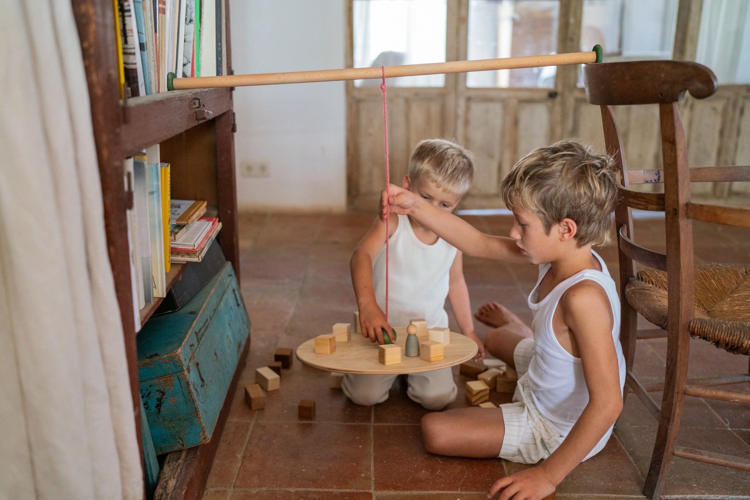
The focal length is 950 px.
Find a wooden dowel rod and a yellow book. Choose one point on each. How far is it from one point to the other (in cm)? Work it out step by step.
Wooden dowel rod: at (387, 72), depth ≈ 213.7 cm
Yellow book: at (165, 211), depth ≈ 226.5 cm
Offset across the image ≈ 61.3 cm
Depth offset = 226.5 - 213.7 = 12.8 cm
Total distance = √(offset across the image² + depth offset²) = √(61.3² + 12.8²) = 62.6 cm
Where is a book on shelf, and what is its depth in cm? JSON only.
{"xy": [133, 249], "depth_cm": 198.1}
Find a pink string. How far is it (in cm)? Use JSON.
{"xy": [387, 171], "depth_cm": 224.1}
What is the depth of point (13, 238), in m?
1.65
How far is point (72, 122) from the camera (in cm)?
165.6
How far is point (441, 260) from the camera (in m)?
2.78
